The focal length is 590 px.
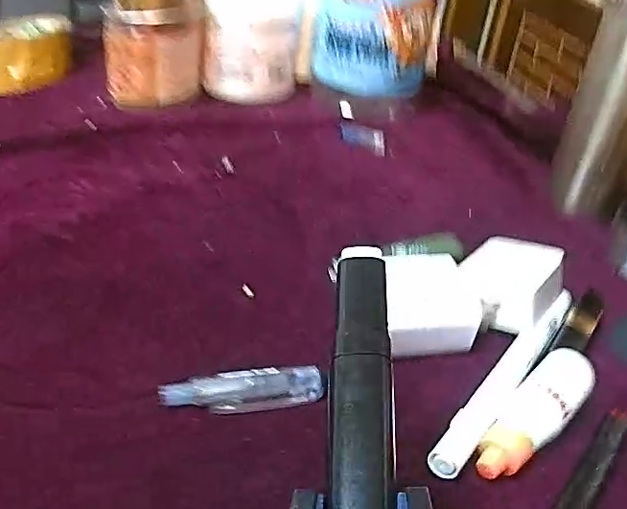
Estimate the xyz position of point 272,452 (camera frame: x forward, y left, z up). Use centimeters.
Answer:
(22.1, 1.7, -7.7)

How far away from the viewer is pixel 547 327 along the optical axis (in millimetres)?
278

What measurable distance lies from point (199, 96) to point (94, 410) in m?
0.332

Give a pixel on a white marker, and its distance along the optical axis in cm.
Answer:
(504, 393), 23.3 cm

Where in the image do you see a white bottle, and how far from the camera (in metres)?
(552, 403), 0.232 metres

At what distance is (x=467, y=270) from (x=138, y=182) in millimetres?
216

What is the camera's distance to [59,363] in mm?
246

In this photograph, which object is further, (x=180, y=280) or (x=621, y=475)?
(x=180, y=280)

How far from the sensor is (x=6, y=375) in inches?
9.30

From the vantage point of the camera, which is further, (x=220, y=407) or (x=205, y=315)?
(x=205, y=315)

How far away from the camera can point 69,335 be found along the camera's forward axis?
0.260 metres

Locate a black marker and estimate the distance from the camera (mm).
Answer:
(362,383), 125 mm

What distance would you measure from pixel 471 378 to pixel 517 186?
21.8cm

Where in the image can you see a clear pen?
(245, 388)

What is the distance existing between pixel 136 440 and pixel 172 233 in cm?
14.4

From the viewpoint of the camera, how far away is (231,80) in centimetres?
48.6

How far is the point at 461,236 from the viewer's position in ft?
1.201

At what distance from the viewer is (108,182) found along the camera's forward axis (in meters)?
0.373

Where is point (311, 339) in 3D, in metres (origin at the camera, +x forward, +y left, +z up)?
(0.276, 0.001, -0.040)

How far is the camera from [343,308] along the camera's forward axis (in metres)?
0.142
